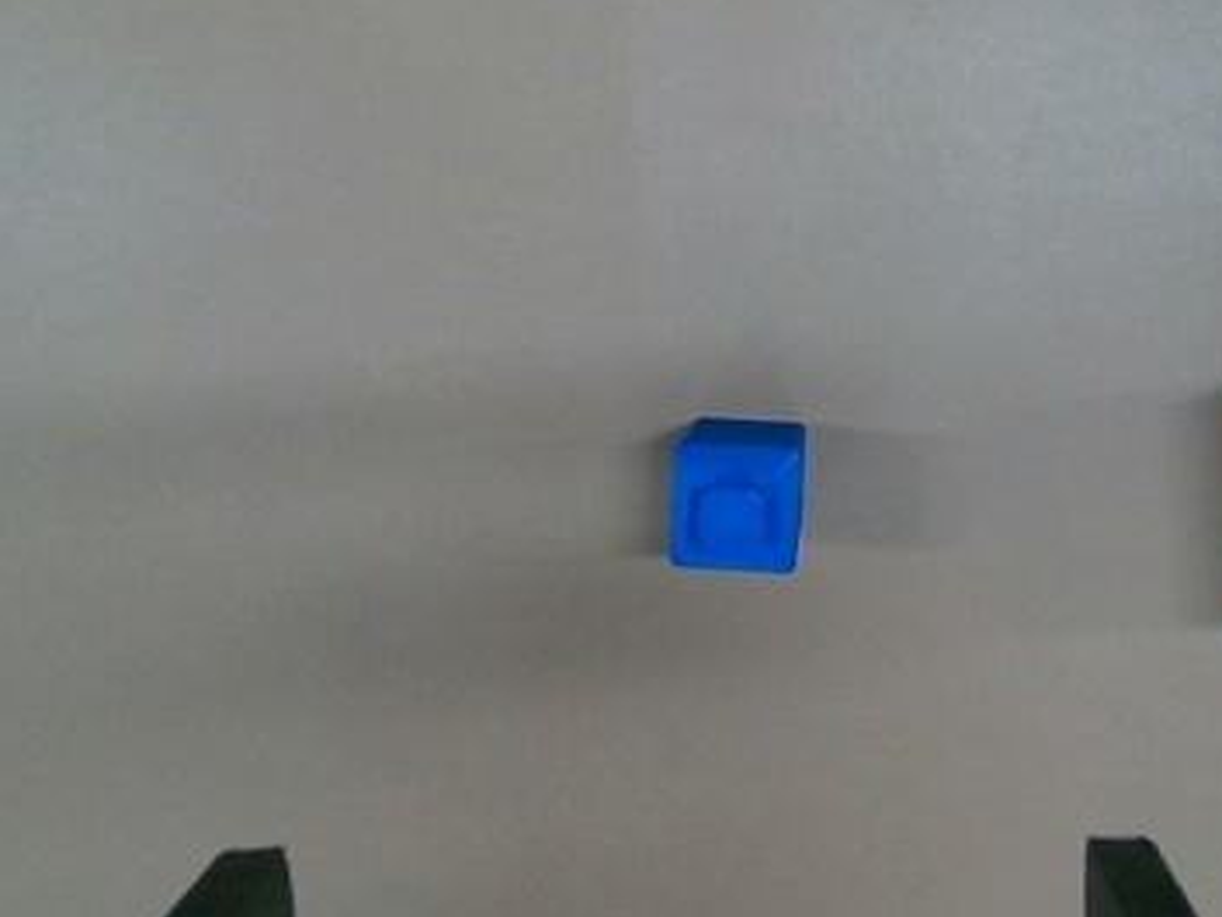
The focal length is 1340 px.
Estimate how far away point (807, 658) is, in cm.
55.8
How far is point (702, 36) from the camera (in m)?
0.530
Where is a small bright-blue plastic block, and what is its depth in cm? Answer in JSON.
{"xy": [737, 474], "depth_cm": 48.0}
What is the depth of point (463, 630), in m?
0.564
